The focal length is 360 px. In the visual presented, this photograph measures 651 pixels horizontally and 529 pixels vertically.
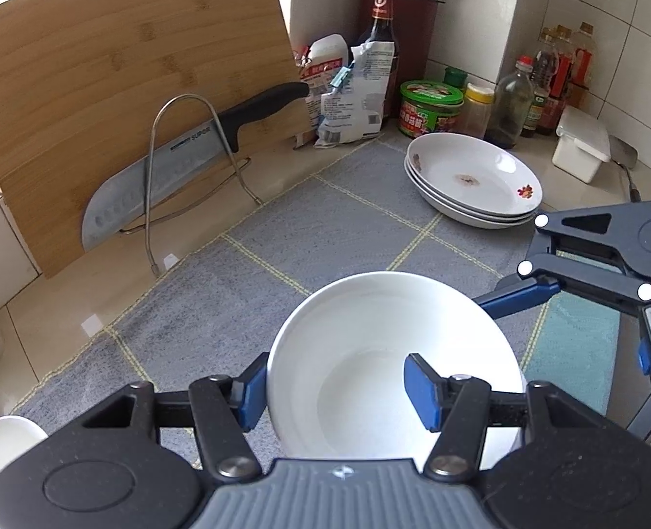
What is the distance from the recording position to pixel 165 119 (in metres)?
0.29

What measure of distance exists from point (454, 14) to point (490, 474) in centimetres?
68.4

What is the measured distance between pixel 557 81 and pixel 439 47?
0.26 metres

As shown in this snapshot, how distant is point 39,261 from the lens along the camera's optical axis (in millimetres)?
235

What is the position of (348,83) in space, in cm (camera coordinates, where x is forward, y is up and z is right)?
(46.0, 25.2, 2.9)

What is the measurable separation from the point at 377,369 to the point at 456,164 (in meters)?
0.38

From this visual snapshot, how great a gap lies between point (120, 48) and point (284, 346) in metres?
0.30

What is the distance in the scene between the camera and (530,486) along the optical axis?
4.4cm

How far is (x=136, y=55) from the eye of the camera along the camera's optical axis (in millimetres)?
258

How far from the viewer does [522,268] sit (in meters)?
0.15

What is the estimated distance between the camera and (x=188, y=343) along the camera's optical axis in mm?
279

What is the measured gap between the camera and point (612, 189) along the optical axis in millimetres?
541

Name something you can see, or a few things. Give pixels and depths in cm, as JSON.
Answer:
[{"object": "board", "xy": [104, 94], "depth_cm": 24.8}]

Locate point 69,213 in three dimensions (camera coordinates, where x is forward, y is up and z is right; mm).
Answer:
(249, 45, -218)

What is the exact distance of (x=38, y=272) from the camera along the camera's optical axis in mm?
315

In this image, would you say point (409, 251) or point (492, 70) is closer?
point (409, 251)

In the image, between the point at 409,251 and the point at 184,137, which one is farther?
the point at 409,251

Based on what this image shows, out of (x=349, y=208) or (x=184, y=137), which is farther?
(x=349, y=208)
